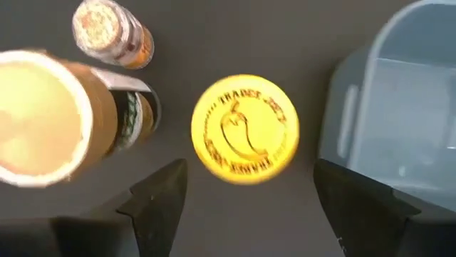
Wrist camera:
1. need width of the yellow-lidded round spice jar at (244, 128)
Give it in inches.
I'd say 1.9 inches.
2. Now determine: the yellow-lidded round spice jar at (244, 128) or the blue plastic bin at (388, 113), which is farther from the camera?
I'd go with the blue plastic bin.
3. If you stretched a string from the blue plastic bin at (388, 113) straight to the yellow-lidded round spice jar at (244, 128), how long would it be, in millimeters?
178 millimeters or so.
